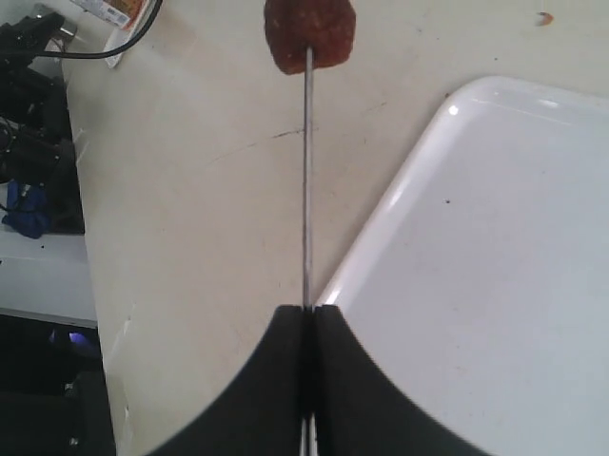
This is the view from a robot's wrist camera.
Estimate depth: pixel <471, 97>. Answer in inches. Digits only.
11.0
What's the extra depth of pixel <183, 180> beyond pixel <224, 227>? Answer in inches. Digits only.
4.1
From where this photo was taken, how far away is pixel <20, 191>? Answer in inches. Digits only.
39.6
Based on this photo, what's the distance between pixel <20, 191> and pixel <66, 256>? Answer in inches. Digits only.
9.9
